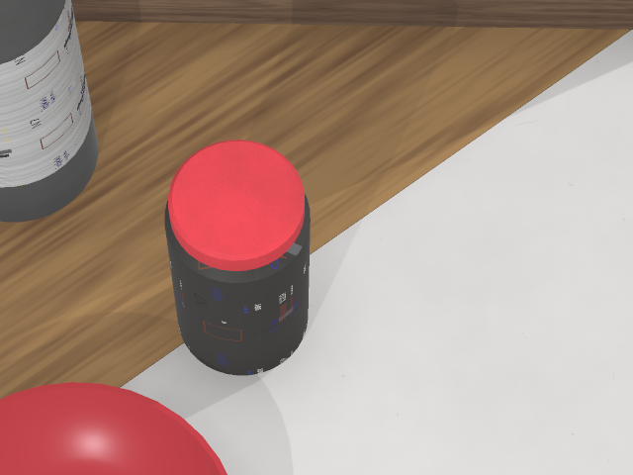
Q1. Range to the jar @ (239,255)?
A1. 80.7 centimeters.

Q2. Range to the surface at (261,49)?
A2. 101.9 centimeters.

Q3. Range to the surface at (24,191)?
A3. 93.8 centimeters.

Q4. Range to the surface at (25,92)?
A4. 85.9 centimeters.

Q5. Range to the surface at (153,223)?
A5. 96.8 centimeters.

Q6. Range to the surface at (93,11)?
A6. 101.7 centimeters.

